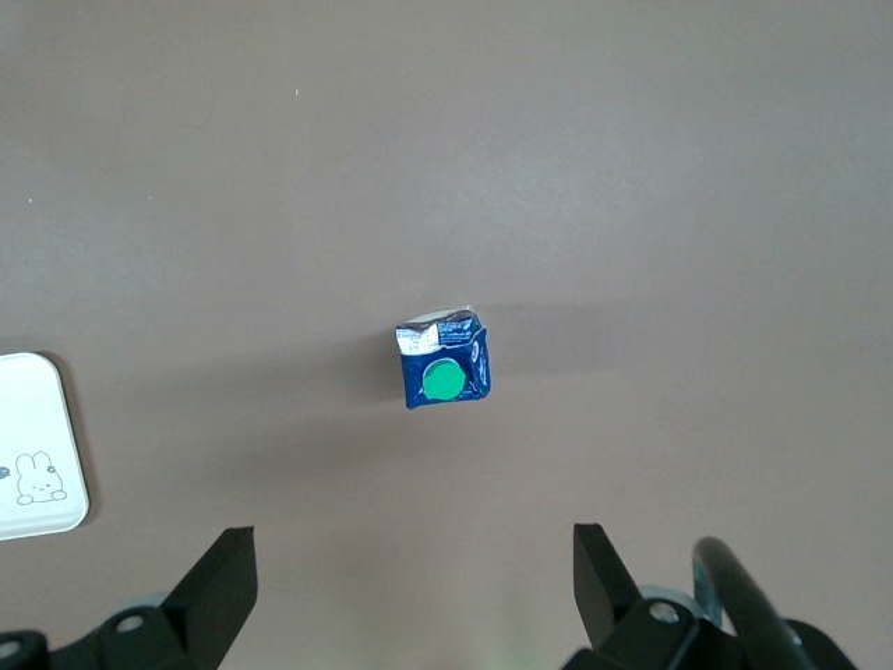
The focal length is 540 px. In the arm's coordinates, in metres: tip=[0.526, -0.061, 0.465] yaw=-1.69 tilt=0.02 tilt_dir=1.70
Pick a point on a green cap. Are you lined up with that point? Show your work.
Green cap: at (441, 377)
Where the gripper would land: (439, 373)
Error right in the image ≈ 0.001 m
Error up in the image ≈ -0.004 m
Image right, in the arm's axes = (cos(yaw), sin(yaw)) = (cos(-1.69), sin(-1.69)) = (-0.119, -0.993)
Image up, in the arm's axes = (-sin(yaw), cos(yaw)) = (0.993, -0.119)
Move = error right * image right + error up * image up = 0.001 * (-0.119, -0.993) + (-0.004) * (0.993, -0.119) = (-0.004, -0.001) m
Goal = tip + move = (0.526, -0.061) + (-0.004, -0.001) = (0.522, -0.062) m
Distance to move = sqrt((-0.004)^2 + (-0.001)^2) = 0.004 m
Lined up (within 0.02 m)? 0.004 < 0.02, so yes
